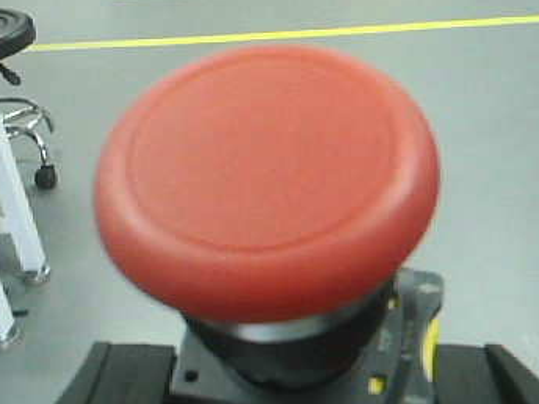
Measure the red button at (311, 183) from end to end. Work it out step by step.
Real span: about 3.9 cm
Edges: (96, 183), (436, 183)
Span in the image = 436 - 96 = 340 px
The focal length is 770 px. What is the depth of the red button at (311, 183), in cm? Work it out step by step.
Distance = focal length * real span / span in the image = 770 * 3.9 / 340 = 8.8 cm
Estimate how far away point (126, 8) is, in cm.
320.6
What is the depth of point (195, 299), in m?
0.08
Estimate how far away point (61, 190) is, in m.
2.09
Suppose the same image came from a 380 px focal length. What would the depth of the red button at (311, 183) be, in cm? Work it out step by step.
Distance = focal length * real span / span in the image = 380 * 3.9 / 340 = 4.4 cm
